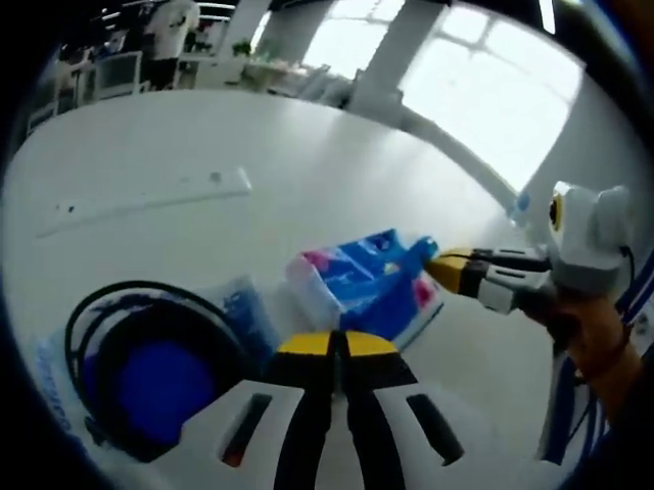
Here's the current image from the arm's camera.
Q1. depth check: the surface at <510, 274> vs the surface at <416, 176>, which is farther
A1. The surface at <416, 176>, by depth.

Q2. Is the surface at <438, 127> nearer to the point the photo was taken from than the surface at <263, 103>?
A2. No.

Q3. Is the distance from the camera to the surface at <309, 200> greater than the distance to the surface at <377, 304>?
A3. Yes.

Q4. Guess how far the surface at <207, 379> is from the lens. No need to be exact.
A4. That's 3 in.

